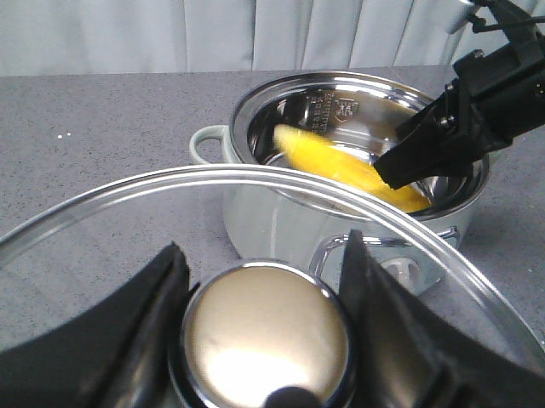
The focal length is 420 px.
Operator: From where this photo was taken, how far away is point x=251, y=355? No need to be exact. Don't use digits.
Robot: Ninety-one millimetres
Operator: dist point x=312, y=291 to point x=251, y=355? No need to be exact. Don't use digits.
Robot: Twenty-three millimetres
Operator: Not the pixel distance, the real one: how far is point x=114, y=327 from point x=425, y=255? No need to be exact. Don't use digits.
Robot: One hundred forty-seven millimetres
Operator: Which has the lower depth value, point x=324, y=328 or point x=263, y=182?
Robot: Point x=324, y=328
Operator: Which of point x=256, y=206 or point x=425, y=255 is the shorter distance from the camera?
Robot: Point x=425, y=255
Operator: From where the camera is, is point x=114, y=327 the more distant one compared to point x=312, y=291? True or false?
Robot: False
